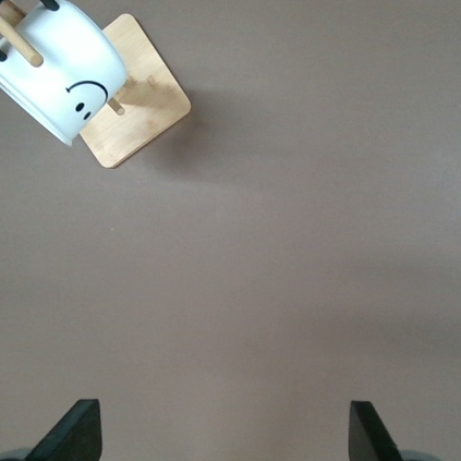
finger-to-cup at (64,75) gap: 12.2 inches
